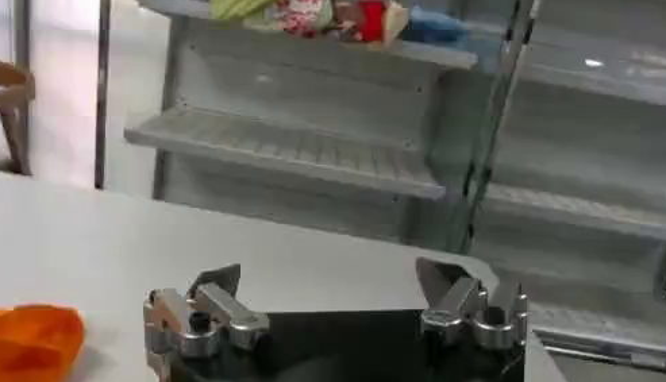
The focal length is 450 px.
[request] what's the real distance the surface at (628, 180) to the surface at (616, 16)
Give it in metres. Roughly is fine. Answer in a sentence.
[reply] The estimated distance from the surface at (616, 16) to the surface at (628, 180) is 0.5 m.
[request] Depth of the surface at (393, 165) from the viewer? Give it in metres. Roughly is fine. Answer in a sentence.
[reply] The distance between the camera and the surface at (393, 165) comes out to 1.4 m.
[request] Camera distance of the surface at (56, 257)? Give it in metres. Roughly is fine. Answer in a sentence.
[reply] The distance from the camera to the surface at (56, 257) is 0.5 m.
[request] what is the distance from camera to the surface at (237, 87) minus the distance to the surface at (616, 16)
Give it in metres. Roughly is fine. Answer in a sentence.
[reply] The offset in depth of the surface at (237, 87) relative to the surface at (616, 16) is 0.3 m.
